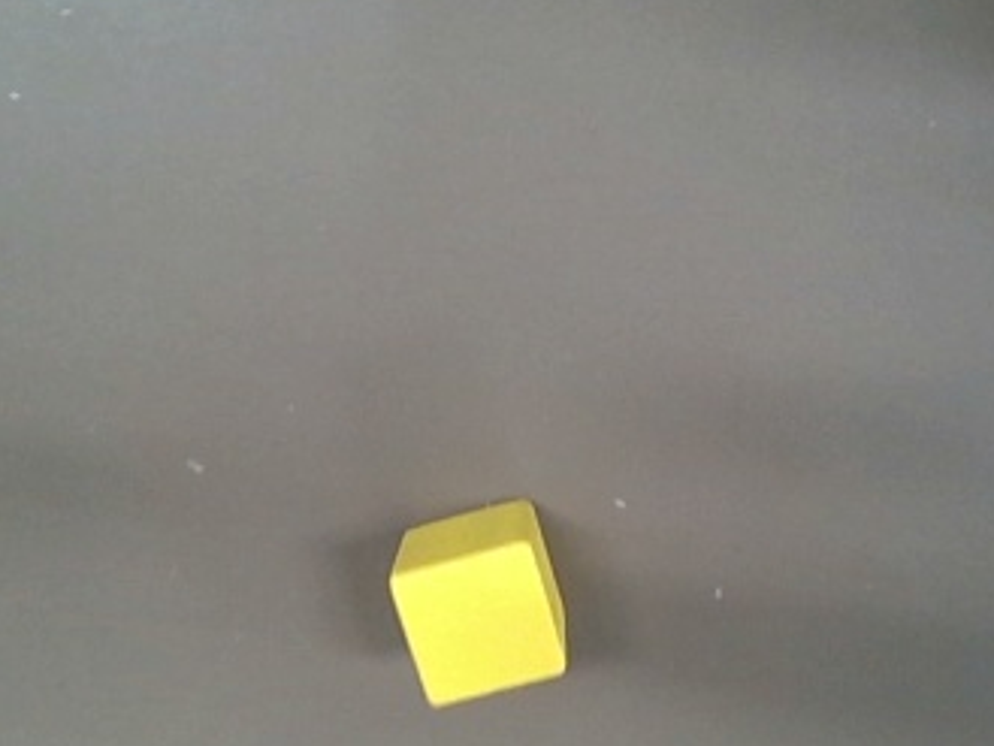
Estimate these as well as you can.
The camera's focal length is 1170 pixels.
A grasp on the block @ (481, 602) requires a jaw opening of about 5.3 centimeters.
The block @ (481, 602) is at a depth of 38.6 centimeters.
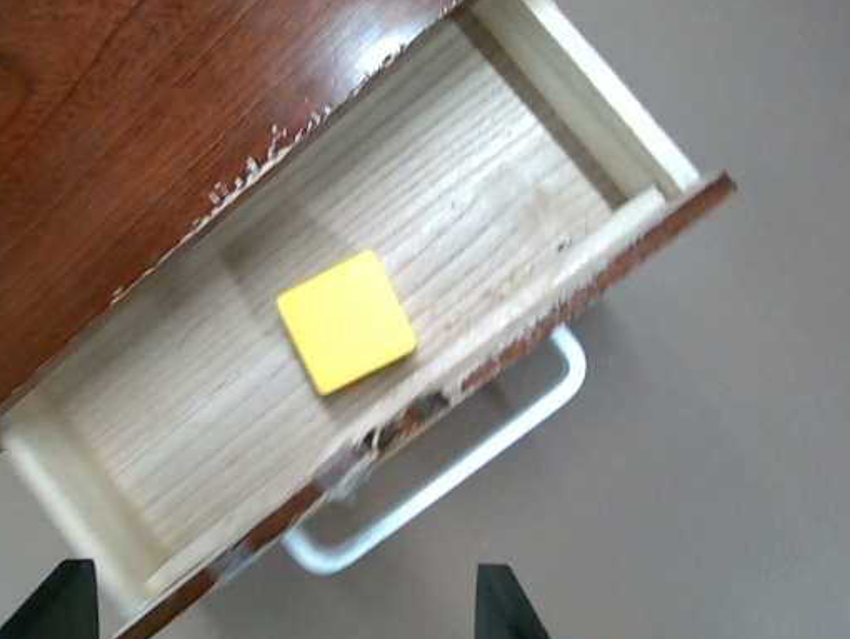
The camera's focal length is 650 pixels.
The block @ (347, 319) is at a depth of 28.8 centimeters.
